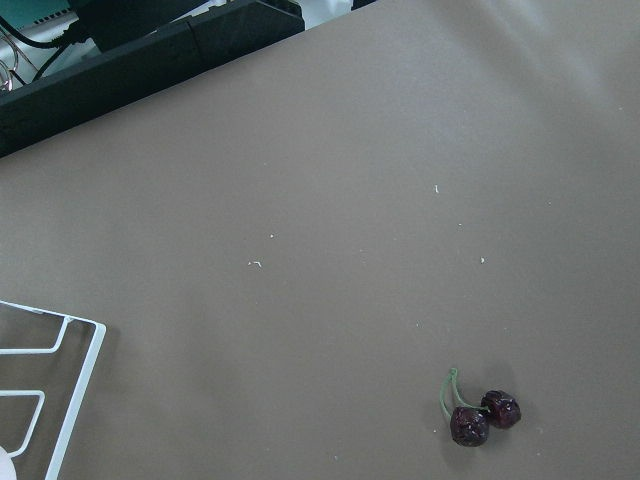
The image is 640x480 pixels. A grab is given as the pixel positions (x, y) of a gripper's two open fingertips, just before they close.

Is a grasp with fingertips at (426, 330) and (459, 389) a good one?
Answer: No

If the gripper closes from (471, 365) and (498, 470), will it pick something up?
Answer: Yes

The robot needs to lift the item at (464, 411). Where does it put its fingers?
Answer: [[462, 387], [497, 452]]

